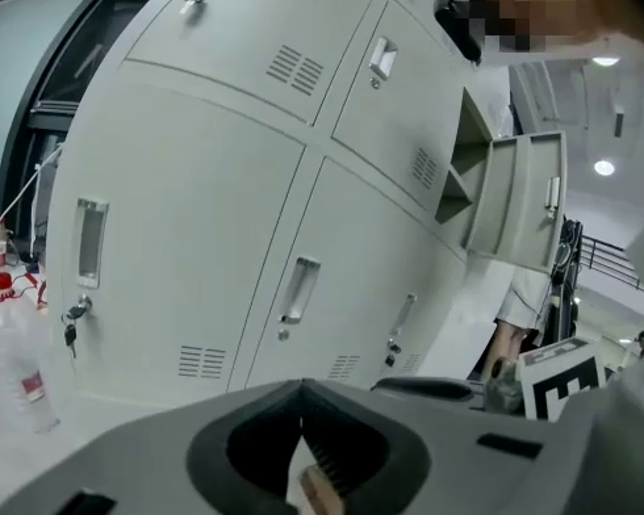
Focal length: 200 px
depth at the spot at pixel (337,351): 362 millimeters
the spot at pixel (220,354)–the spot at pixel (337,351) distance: 220 millimeters
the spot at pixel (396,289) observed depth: 407 millimeters
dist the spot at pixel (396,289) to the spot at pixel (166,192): 423 millimeters
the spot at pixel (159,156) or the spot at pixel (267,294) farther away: The spot at pixel (267,294)
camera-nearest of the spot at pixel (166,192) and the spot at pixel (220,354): The spot at pixel (166,192)
